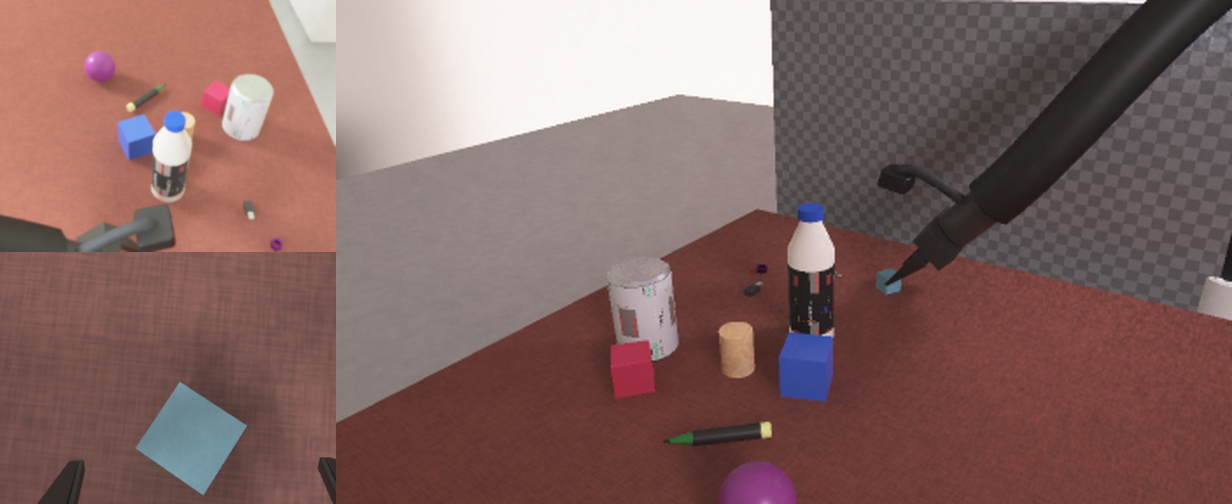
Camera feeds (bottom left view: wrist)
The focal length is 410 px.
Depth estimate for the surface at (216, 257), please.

roughly 0.164 m

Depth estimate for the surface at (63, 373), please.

roughly 0.158 m

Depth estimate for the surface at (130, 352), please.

roughly 0.159 m

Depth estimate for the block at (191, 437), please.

roughly 0.128 m

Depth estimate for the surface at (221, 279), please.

roughly 0.163 m

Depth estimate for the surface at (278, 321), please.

roughly 0.159 m

